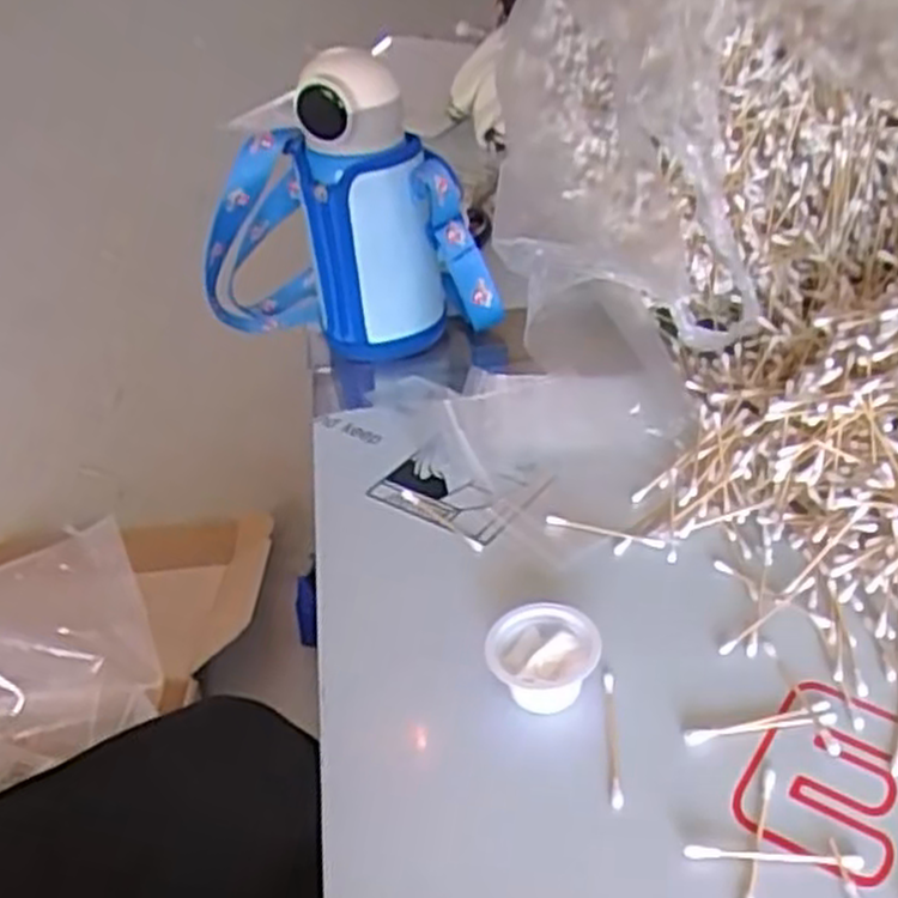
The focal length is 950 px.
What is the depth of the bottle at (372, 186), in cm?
68.9
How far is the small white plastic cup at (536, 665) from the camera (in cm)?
46.9
